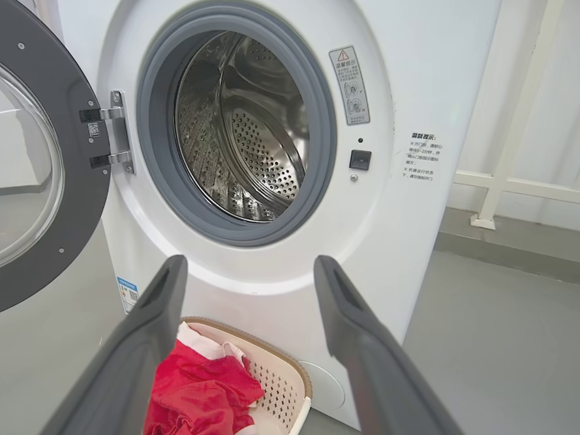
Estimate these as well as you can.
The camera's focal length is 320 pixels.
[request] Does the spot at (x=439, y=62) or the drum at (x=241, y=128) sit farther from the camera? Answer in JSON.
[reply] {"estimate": "drum at (x=241, y=128)"}
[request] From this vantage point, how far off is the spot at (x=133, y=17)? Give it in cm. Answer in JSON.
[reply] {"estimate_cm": 45.1}
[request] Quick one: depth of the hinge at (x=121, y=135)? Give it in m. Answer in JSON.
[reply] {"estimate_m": 0.527}
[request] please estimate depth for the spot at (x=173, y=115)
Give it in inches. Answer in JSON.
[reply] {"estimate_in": 22.4}
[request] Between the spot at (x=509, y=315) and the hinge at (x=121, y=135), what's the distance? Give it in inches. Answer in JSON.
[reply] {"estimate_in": 39.9}
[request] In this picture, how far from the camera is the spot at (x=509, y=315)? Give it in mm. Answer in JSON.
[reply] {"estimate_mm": 895}
